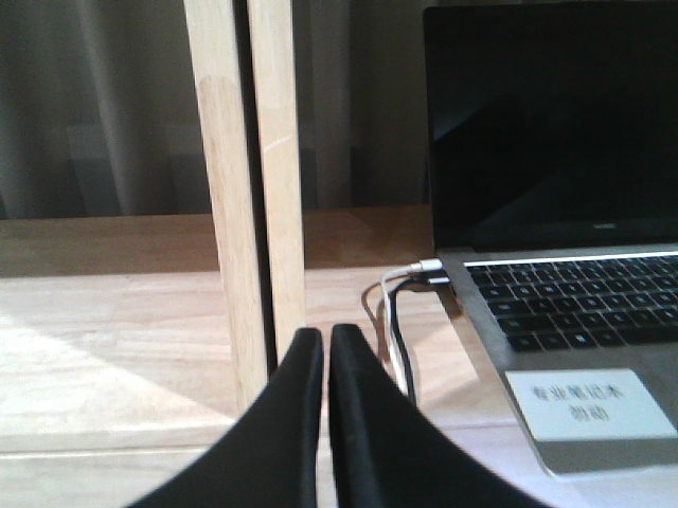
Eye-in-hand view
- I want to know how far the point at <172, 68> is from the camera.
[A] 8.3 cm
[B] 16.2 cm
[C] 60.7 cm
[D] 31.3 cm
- C
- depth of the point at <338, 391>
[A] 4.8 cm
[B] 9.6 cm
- B
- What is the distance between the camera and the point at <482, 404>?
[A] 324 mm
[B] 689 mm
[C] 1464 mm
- A
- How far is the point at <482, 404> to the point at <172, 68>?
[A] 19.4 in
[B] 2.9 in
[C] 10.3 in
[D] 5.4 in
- A
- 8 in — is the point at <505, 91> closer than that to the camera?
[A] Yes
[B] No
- B
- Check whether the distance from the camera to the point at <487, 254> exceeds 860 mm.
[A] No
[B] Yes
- A
